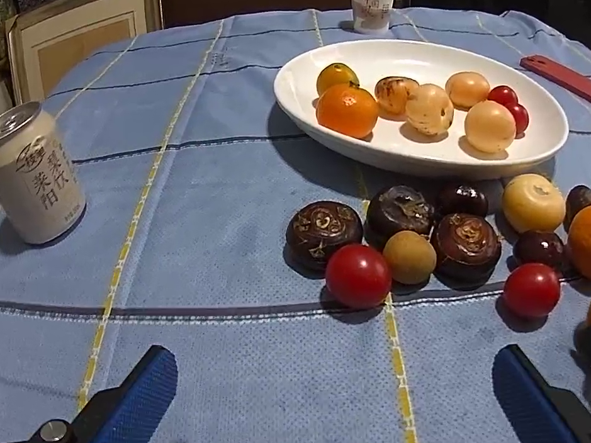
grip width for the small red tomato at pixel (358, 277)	1.2 inches
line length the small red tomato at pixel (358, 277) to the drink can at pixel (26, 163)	8.5 inches
